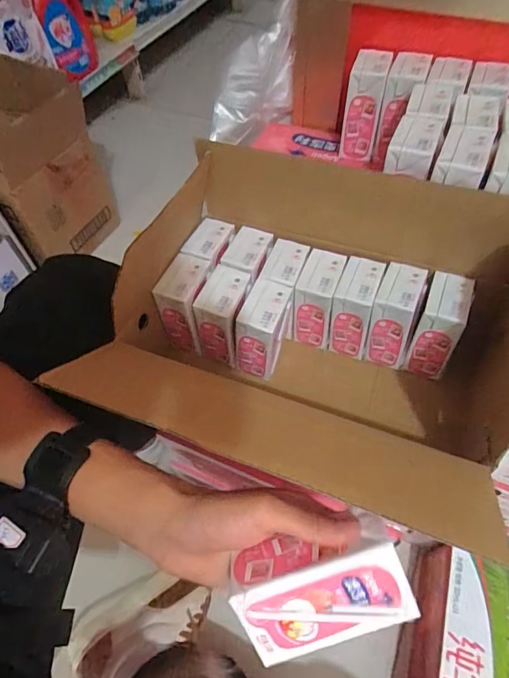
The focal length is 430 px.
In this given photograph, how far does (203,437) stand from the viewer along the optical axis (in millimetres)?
301

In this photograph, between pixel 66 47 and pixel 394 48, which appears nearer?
pixel 394 48

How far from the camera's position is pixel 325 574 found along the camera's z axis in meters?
0.26

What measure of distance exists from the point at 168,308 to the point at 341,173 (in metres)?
0.23

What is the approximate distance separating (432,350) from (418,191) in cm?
17.0

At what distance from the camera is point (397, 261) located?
0.48 metres

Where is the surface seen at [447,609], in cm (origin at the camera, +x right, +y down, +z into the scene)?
(25.7, 36.1, 57.7)

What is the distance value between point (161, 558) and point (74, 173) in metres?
0.93

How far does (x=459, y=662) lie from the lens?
546mm

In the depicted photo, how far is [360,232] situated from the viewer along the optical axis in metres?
0.47

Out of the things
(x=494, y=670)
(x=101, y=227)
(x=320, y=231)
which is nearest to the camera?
(x=320, y=231)

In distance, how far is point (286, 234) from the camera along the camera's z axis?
0.51m

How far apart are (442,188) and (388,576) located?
0.32 m

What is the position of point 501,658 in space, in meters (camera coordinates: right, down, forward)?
(0.311, 0.404, 0.547)

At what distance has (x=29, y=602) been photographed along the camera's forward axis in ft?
1.28

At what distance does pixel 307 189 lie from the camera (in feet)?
1.47

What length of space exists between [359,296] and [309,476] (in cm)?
23.1

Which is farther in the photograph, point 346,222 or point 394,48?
point 394,48

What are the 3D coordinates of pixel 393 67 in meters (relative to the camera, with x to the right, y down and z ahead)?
(0.160, -0.313, 0.492)

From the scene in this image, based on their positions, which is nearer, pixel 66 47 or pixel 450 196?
pixel 450 196

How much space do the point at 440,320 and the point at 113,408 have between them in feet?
1.04

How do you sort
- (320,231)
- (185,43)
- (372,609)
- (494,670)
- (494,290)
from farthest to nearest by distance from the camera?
(185,43), (494,670), (320,231), (494,290), (372,609)

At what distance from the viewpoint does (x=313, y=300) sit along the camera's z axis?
47.3 cm
